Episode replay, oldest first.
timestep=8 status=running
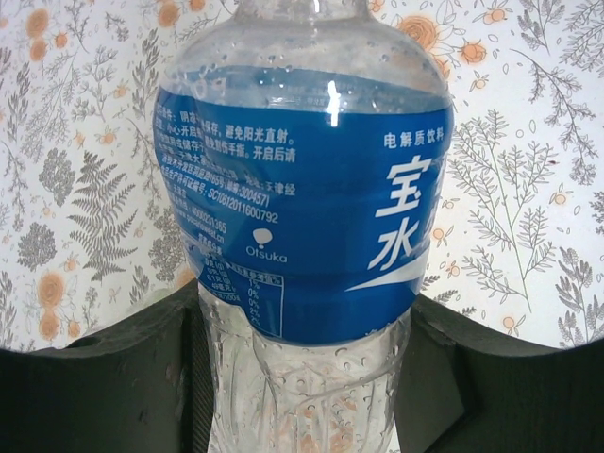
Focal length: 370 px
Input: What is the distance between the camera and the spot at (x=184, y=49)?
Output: 41.8 cm, roughly.
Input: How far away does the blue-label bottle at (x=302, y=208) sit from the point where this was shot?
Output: Somewhere near 6.0 cm.
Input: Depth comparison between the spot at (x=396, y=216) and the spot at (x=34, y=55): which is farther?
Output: The farther one is the spot at (x=34, y=55).
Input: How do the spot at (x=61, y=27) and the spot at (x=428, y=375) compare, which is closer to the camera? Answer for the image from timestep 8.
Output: I'd say the spot at (x=428, y=375).
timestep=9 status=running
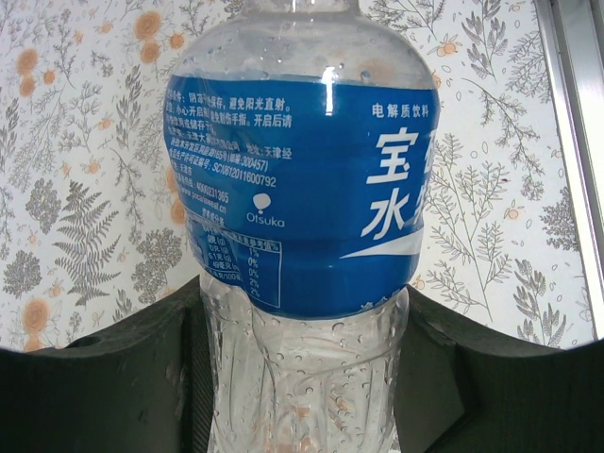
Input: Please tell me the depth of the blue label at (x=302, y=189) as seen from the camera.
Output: 6.3 cm.
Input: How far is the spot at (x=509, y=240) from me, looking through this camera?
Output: 31.4 cm.
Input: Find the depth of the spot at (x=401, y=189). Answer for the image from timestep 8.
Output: Depth: 6.2 cm.
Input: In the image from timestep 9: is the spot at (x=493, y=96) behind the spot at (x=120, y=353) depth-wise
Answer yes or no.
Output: Yes
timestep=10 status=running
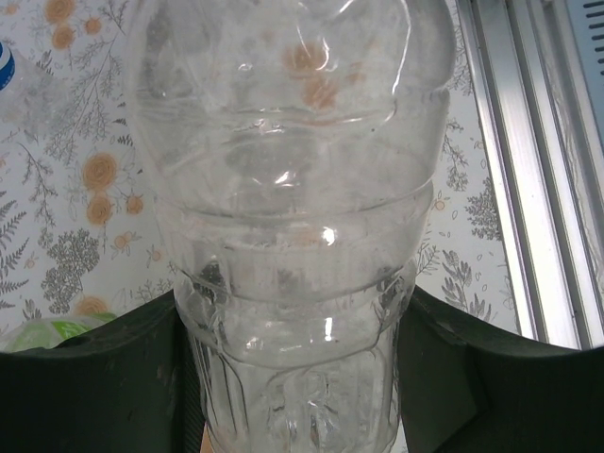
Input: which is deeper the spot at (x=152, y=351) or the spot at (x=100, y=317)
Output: The spot at (x=100, y=317) is more distant.
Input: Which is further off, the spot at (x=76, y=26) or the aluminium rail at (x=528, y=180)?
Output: The spot at (x=76, y=26), I'd say.
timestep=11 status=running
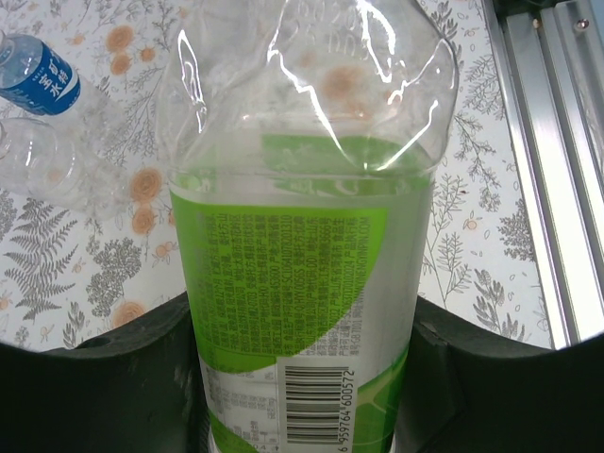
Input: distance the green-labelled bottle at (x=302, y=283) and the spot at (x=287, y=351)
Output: Estimated: 1.7 cm.
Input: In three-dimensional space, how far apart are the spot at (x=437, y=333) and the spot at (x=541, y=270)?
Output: About 27.9 cm apart.
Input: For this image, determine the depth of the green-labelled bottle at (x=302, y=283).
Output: Maybe 6.7 cm.
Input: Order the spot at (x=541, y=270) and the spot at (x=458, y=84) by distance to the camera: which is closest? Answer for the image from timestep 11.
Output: The spot at (x=541, y=270) is closer to the camera.
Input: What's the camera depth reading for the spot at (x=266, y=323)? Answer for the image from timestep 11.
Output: Roughly 7.2 cm from the viewpoint.
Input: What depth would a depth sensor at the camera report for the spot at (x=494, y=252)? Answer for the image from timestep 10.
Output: Approximately 30.2 cm.
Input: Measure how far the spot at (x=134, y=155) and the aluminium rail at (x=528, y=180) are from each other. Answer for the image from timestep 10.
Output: Close to 36.9 cm.
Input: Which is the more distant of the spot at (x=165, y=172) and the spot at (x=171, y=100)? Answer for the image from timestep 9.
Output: The spot at (x=165, y=172) is further.
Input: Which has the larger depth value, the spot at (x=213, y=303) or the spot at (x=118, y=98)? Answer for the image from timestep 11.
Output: It's the spot at (x=118, y=98).
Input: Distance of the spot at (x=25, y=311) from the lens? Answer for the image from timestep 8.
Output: 44.4 cm.
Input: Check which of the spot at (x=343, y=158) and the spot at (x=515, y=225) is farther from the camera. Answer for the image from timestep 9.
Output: The more distant is the spot at (x=515, y=225).
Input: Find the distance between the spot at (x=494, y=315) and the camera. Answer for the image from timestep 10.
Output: That's 29.4 cm.
